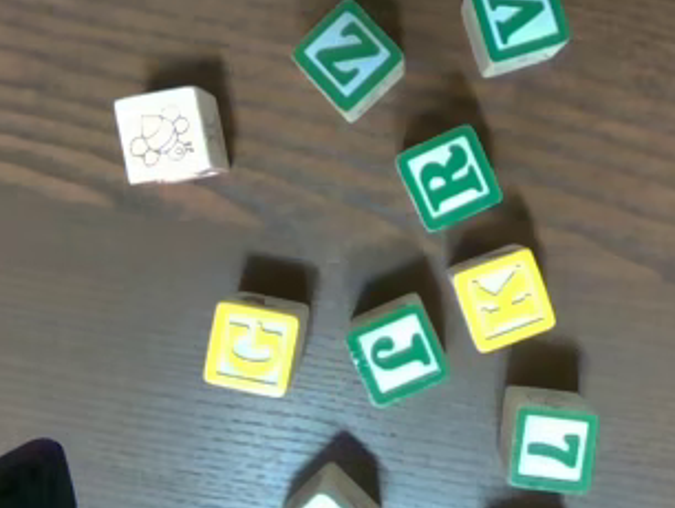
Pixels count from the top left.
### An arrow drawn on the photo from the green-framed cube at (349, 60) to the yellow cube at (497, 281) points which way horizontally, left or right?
right

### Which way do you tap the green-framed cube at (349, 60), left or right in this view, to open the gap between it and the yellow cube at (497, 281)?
left

